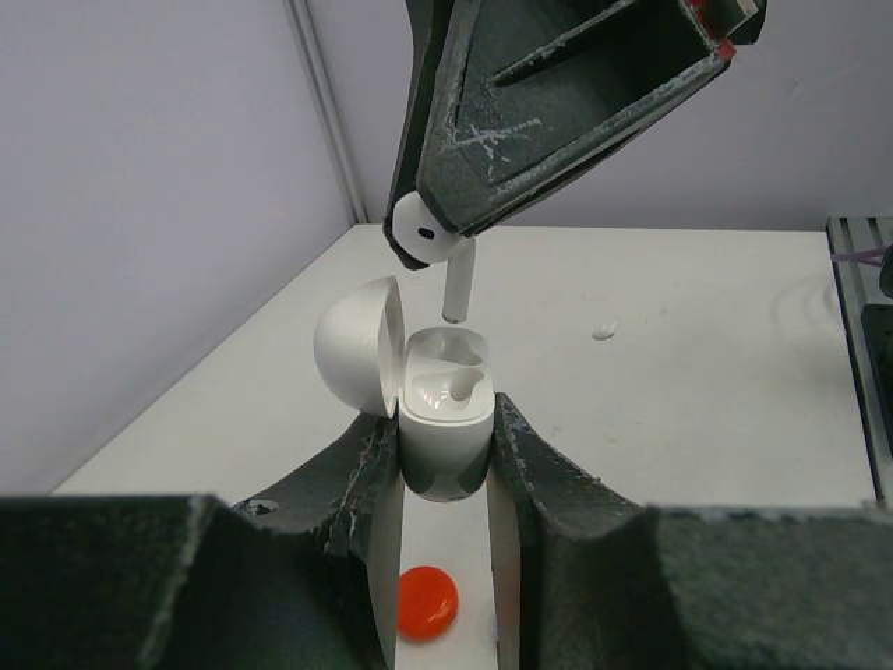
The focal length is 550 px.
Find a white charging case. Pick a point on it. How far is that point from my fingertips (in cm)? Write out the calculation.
Where the fingertips would meet: at (447, 406), depth ≈ 14.9 cm
White charging case: at (433, 383), depth ≈ 12.3 cm
Ahead = object depth − fingertip depth = 12.3 − 14.9 = -2.6 cm
Right of the fingertips ≈ -0.3 cm
Down from the fingertips ≈ -0.8 cm
Total distance = √(ahead² + right² + down²) = √((-2.6)² + (-0.3)² + (-0.8)²) = 2.7 cm
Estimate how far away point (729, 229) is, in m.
0.762
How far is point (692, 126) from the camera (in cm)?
70.6
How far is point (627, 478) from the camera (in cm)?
43.7
